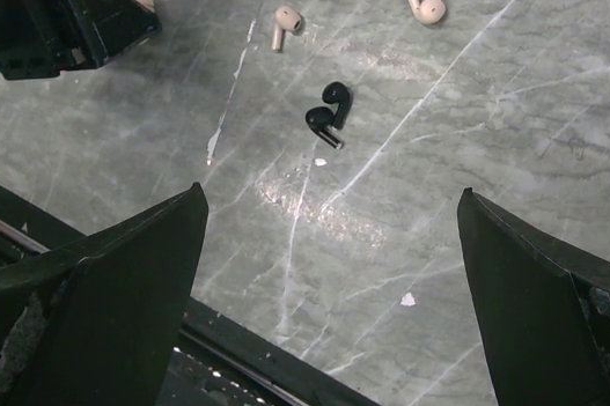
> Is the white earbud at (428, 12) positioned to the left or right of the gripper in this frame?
right
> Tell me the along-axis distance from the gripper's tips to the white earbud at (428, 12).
approximately 162 millimeters
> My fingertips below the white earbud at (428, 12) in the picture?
yes
